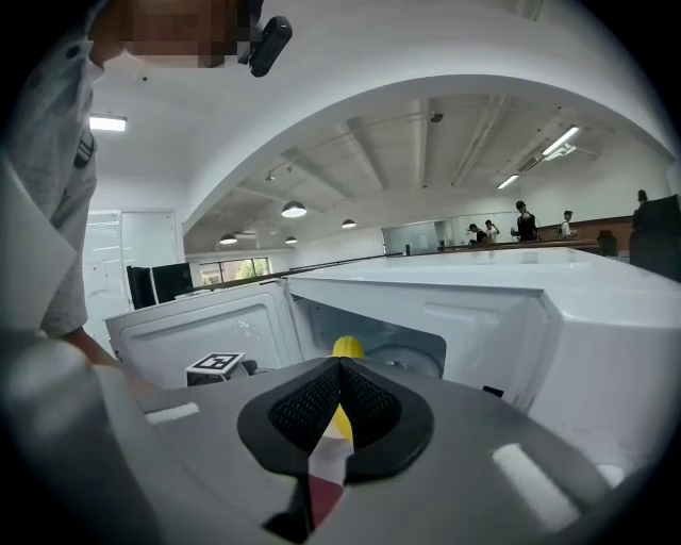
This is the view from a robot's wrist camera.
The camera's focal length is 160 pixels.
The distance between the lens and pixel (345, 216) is 545.5 cm.
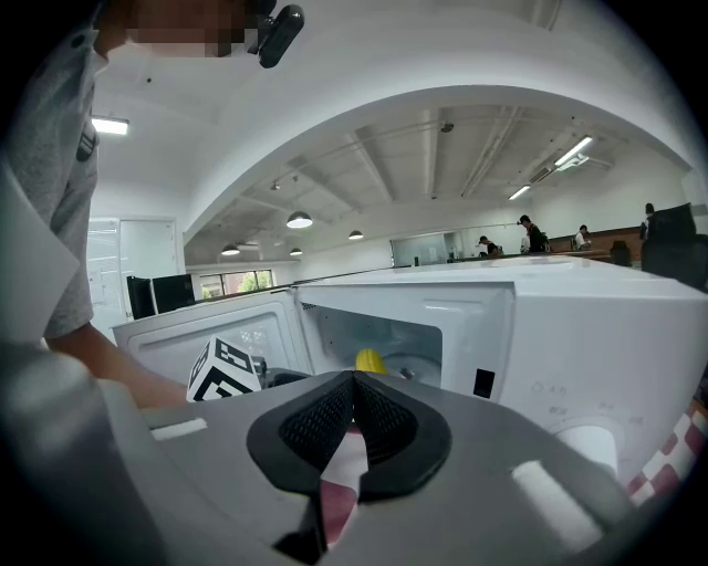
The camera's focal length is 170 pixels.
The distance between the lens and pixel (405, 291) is 12.0 cm.
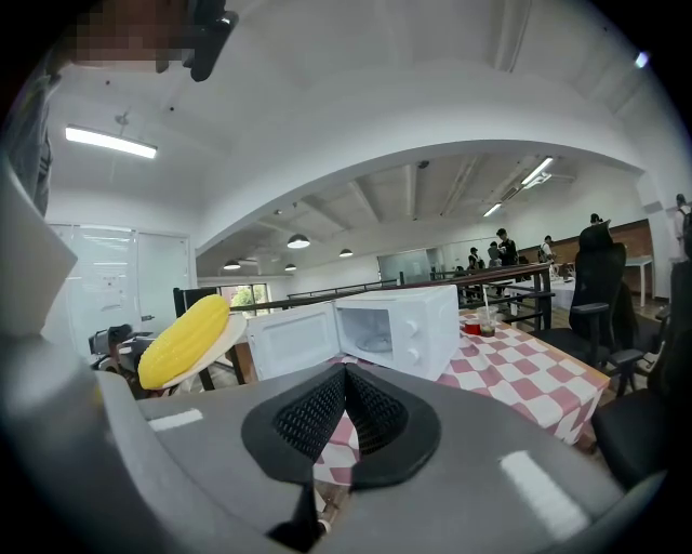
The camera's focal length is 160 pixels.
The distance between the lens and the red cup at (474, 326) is 64.1 cm.
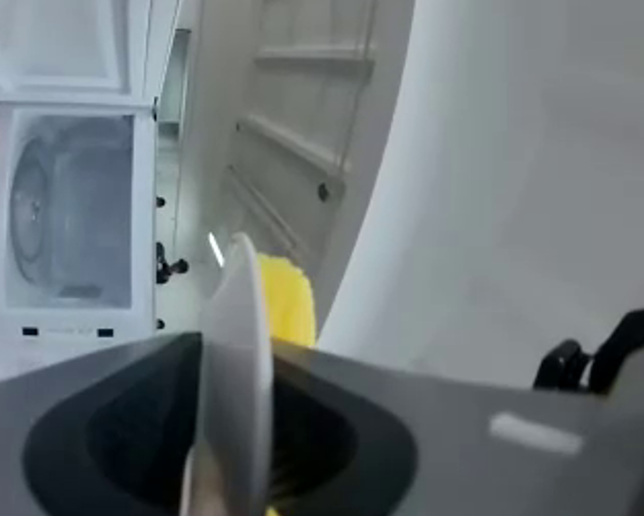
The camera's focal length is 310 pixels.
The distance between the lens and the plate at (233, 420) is 9.6 cm.
